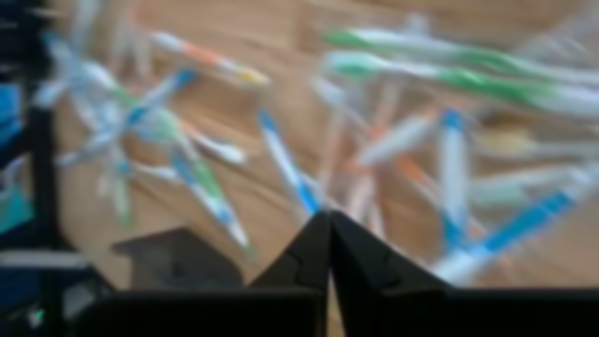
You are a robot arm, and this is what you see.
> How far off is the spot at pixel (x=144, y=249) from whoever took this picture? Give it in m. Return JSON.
{"estimate_m": 0.340}
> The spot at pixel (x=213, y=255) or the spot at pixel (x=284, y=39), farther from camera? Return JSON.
{"estimate": "spot at pixel (x=213, y=255)"}
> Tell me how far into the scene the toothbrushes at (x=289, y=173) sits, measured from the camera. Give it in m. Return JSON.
{"estimate_m": 0.289}
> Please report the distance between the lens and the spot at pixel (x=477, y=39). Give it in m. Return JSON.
{"estimate_m": 0.190}
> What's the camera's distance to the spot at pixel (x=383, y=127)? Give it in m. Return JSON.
{"estimate_m": 0.233}
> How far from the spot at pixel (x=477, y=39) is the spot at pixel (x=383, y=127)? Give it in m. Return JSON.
{"estimate_m": 0.081}
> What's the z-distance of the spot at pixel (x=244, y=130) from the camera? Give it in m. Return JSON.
{"estimate_m": 0.309}
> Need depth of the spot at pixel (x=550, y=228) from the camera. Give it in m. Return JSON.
{"estimate_m": 0.187}
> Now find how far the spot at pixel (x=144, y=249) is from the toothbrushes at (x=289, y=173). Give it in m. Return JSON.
{"estimate_m": 0.189}
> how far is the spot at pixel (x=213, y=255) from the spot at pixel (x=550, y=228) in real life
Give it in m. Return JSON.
{"estimate_m": 0.315}
